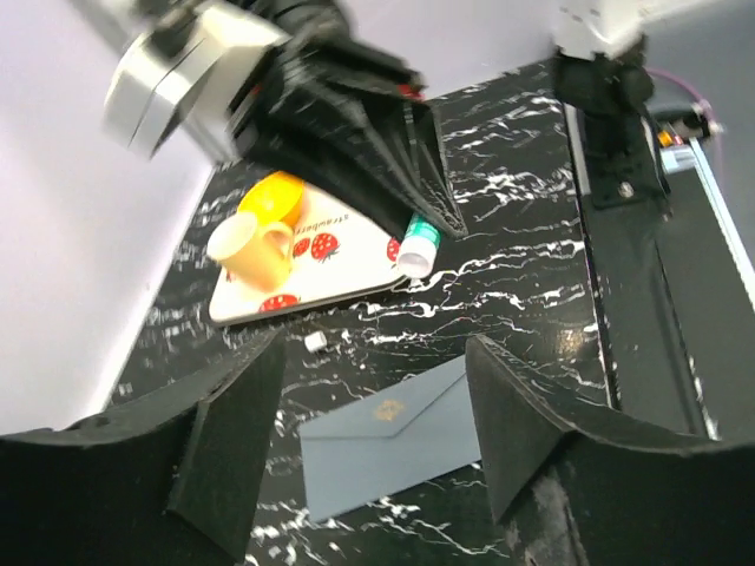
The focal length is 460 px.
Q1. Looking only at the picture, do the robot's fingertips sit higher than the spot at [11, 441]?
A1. yes

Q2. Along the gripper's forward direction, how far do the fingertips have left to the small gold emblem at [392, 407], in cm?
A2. 13.9

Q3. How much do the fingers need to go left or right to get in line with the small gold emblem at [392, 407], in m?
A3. right 0.015

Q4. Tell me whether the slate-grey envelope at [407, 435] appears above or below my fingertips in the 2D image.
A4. below

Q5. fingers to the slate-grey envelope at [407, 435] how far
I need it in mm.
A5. 344

